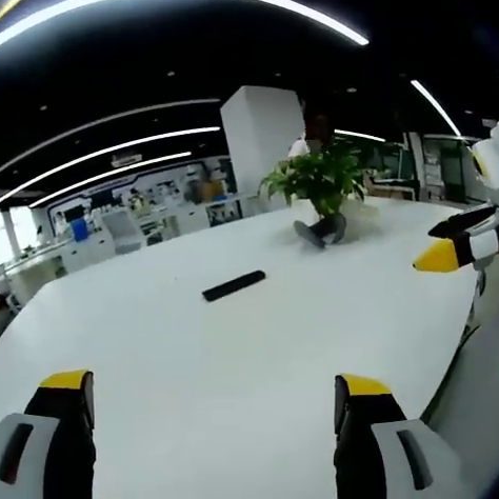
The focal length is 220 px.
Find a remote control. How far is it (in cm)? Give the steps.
Position in the image: (234, 286)
Opposite edges: (203, 298), (265, 273)
Span in pixels = √((265 - 203)² + (298 - 273)²) = 67 px
Real span ≈ 15.3 cm
Distance from the camera = focal length · real span / span in pixels = 220 · 15.3 / 67 = 50.2 cm
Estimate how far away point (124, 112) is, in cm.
268.0
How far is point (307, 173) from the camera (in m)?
0.623
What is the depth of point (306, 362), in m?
0.251
